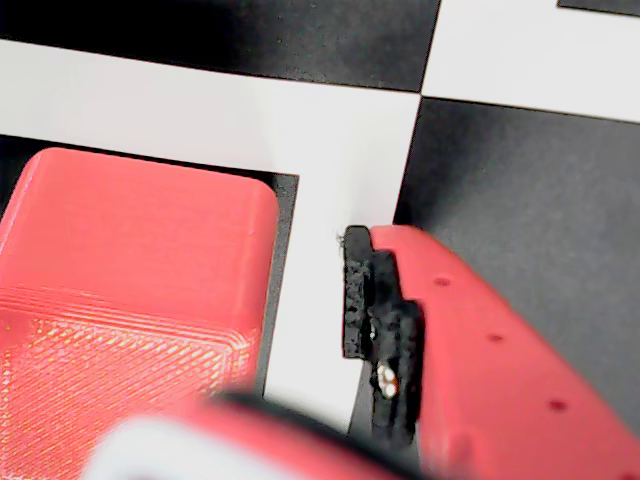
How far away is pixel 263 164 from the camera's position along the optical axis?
77 millimetres

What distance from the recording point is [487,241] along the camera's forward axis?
0.080 metres

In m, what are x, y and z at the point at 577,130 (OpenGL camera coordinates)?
(0.027, 0.012, -0.074)

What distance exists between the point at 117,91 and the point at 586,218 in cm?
5.7

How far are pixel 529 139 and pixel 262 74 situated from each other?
0.103 ft

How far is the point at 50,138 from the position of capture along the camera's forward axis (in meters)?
0.075

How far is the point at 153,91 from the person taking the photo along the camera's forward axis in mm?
73

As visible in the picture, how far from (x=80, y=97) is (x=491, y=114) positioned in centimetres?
4.7

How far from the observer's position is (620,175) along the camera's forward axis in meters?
0.076

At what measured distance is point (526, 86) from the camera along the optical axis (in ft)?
0.239

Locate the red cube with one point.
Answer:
(141,260)

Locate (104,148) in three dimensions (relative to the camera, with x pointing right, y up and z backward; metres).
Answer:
(-0.028, 0.010, -0.076)

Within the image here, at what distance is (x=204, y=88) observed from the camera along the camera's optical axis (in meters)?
0.073

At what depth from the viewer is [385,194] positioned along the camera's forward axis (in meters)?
0.079
